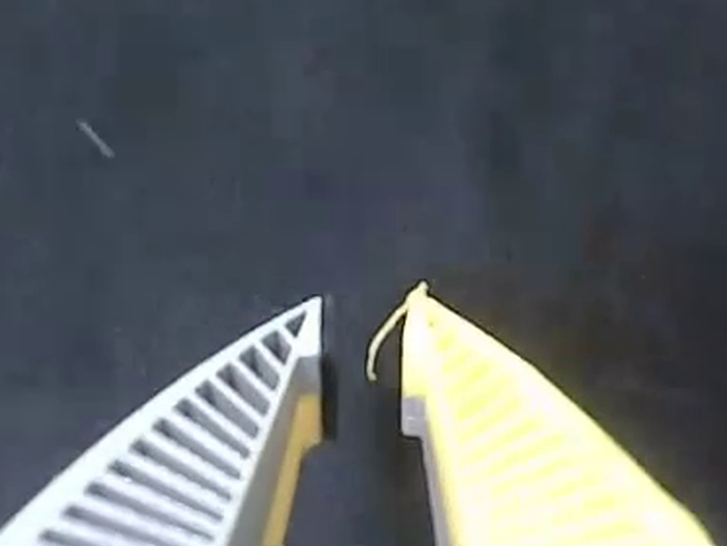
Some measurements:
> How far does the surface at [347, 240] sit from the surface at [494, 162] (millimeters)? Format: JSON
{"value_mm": 28}
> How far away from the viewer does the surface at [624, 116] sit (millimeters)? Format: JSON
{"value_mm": 144}
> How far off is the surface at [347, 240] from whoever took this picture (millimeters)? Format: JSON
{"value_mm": 149}
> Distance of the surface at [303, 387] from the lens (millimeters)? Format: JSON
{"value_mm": 118}
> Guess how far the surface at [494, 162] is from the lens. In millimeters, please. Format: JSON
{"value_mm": 146}
